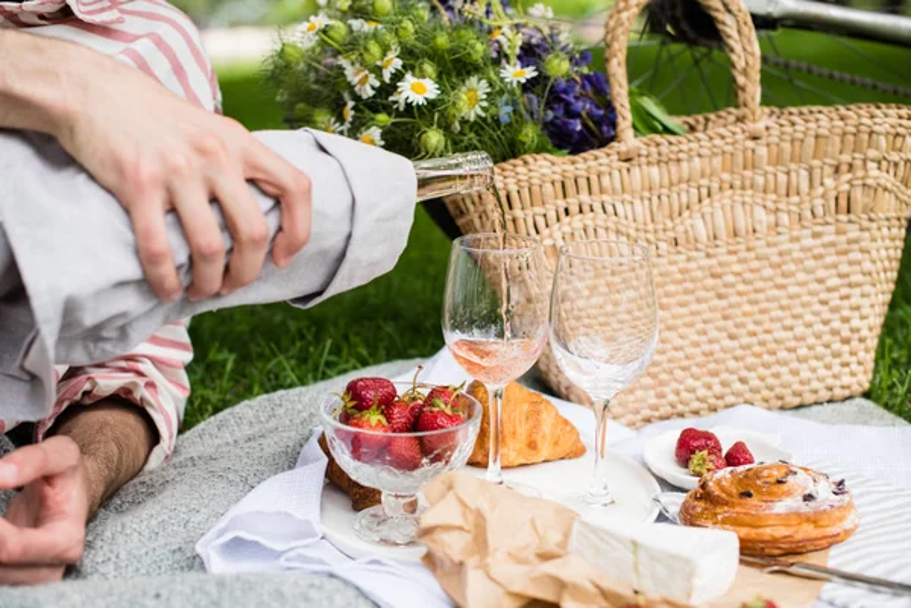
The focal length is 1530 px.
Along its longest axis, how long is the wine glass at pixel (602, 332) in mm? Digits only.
196
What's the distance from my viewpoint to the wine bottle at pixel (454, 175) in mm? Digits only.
1178
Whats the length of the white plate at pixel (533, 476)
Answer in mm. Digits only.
262
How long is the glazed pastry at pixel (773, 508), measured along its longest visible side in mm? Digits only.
127
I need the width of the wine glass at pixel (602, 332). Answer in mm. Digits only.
79
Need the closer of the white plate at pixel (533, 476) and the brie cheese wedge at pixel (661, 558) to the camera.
brie cheese wedge
